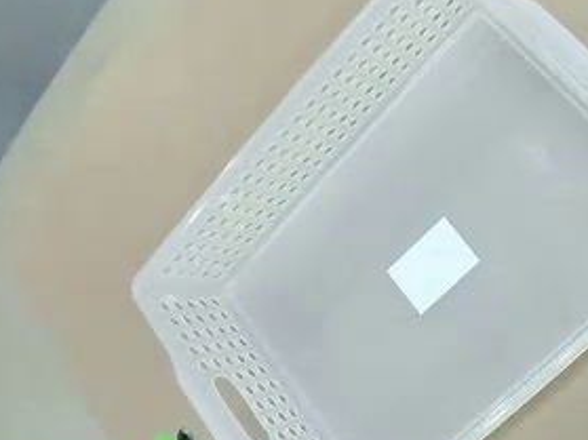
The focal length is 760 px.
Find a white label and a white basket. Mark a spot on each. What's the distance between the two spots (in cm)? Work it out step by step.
White label: pixel (439, 260), depth ≈ 46.0 cm
White basket: pixel (458, 201), depth ≈ 45.6 cm
Difference across the image ≈ 3.7 cm
Depth difference = 46.0 − 45.6 = 0.4 cm
Straight-line distance = √(difference across the image² + depth difference²) = √(3.7² + 0.4²) = 3.7 cm
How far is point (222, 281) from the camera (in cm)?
52.3
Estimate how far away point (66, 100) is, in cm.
184.0
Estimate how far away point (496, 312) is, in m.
0.443
